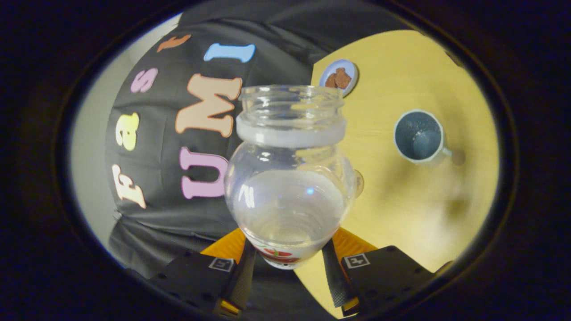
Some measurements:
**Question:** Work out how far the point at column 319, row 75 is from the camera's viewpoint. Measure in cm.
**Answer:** 54.6 centimetres

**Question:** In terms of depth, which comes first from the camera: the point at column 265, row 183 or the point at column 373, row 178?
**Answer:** The point at column 265, row 183

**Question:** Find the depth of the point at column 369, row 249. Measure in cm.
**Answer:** 7.7 centimetres

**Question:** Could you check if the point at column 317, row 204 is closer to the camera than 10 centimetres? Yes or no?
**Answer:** Yes

